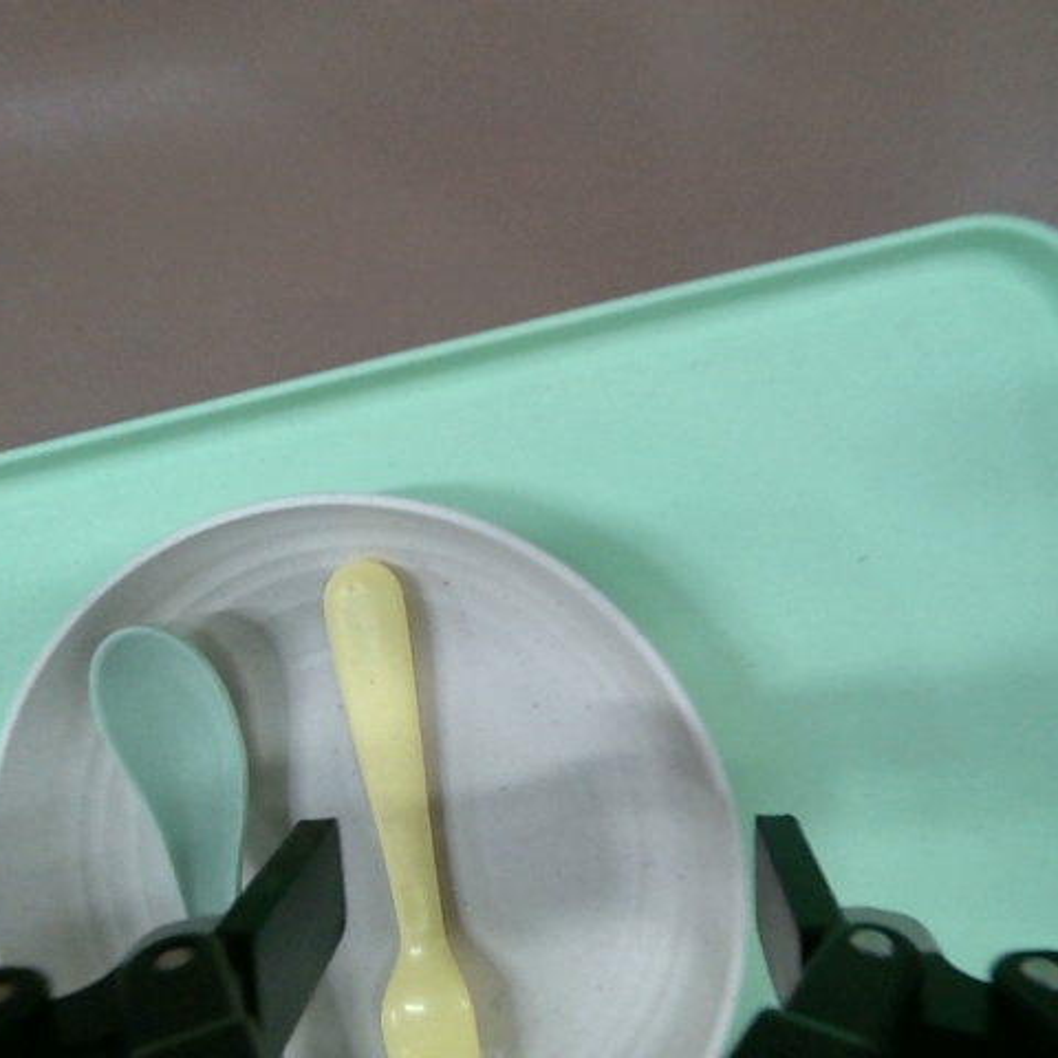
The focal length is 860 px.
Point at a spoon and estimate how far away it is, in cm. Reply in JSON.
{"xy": [170, 752], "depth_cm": 22.2}
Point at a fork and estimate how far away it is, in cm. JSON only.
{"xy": [391, 752], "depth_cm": 22.5}
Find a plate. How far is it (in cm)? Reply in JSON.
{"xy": [600, 862], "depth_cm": 22.7}
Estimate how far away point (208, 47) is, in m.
0.24
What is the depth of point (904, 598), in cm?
21.9
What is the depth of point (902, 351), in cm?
21.8
